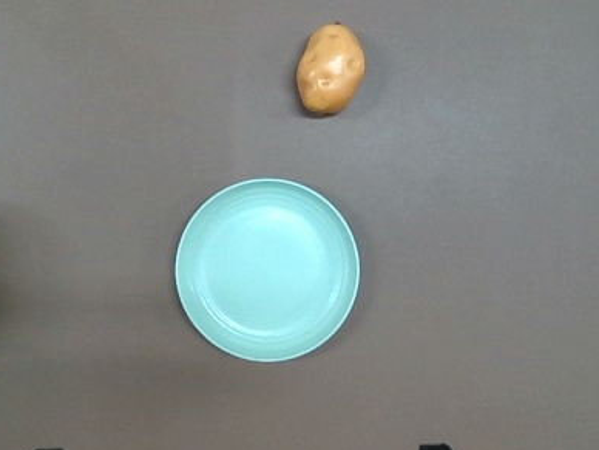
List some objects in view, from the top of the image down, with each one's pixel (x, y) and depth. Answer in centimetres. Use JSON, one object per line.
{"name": "brown potato", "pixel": [331, 68], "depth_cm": 59.8}
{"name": "turquoise plate", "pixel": [267, 269], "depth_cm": 65.5}

